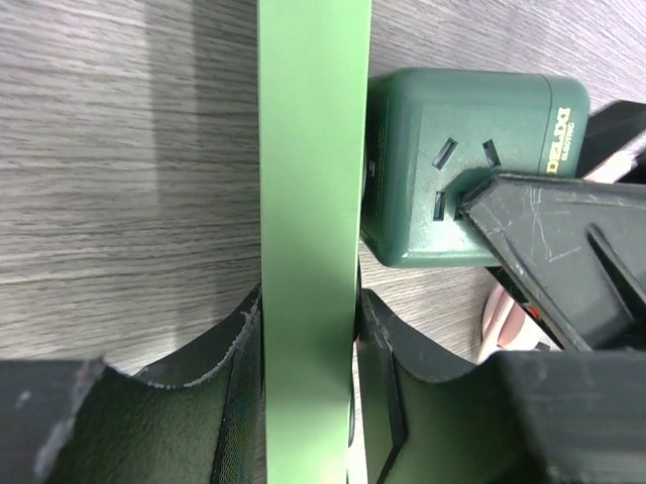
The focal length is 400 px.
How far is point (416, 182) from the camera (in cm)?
11.7
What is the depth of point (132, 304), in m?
0.131
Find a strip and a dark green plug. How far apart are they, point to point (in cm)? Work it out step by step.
Strip: at (315, 40), depth ≈ 10.0 cm
Dark green plug: at (445, 128), depth ≈ 11.1 cm
Offset across the image ≈ 4.1 cm
Depth offset = 11.1 - 10.0 = 1.1 cm
Total distance = √(offset across the image² + depth offset²) = √(4.1² + 1.1²) = 4.2 cm
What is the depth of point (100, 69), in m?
0.110
